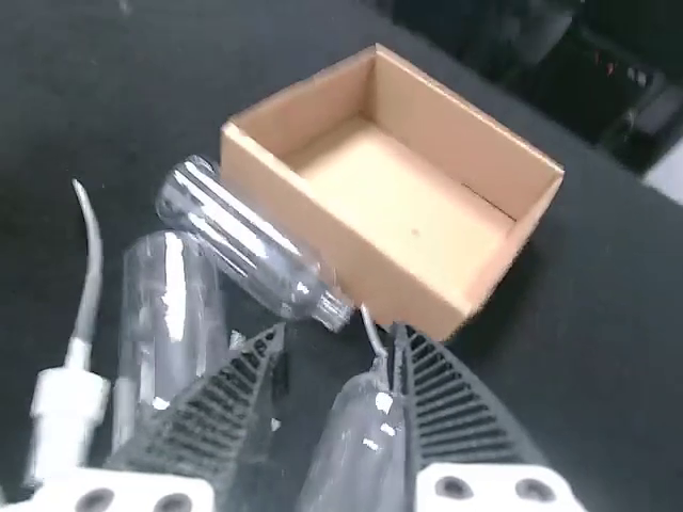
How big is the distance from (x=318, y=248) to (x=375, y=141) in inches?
4.85

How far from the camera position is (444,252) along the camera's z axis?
0.955 ft

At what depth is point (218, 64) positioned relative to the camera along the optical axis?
34.1 centimetres

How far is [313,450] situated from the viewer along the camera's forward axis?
0.210m

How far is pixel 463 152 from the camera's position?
0.315 meters

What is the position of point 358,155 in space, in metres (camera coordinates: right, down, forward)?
(0.015, -0.063, 0.320)

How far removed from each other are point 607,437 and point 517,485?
21.7 centimetres

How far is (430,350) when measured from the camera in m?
0.112

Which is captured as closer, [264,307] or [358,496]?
[358,496]

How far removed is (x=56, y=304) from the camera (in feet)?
0.724

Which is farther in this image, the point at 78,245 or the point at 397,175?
the point at 397,175

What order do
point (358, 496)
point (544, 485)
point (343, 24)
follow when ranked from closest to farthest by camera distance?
point (544, 485) < point (358, 496) < point (343, 24)

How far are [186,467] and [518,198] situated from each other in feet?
0.920

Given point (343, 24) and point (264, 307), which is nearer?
point (264, 307)

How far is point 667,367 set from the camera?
0.933 ft

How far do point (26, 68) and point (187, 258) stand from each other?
19.0cm

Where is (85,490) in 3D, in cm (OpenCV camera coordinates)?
(-3.7, 3.6, 7.2)

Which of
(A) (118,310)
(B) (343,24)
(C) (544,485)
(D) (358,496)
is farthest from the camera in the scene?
(B) (343,24)

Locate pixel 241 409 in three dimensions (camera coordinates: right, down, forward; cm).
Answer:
(-1.8, 3.1, 9.4)

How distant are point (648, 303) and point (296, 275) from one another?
9.20 inches

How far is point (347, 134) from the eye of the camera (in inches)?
12.95

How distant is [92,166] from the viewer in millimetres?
266

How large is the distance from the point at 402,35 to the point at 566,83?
80.9 centimetres
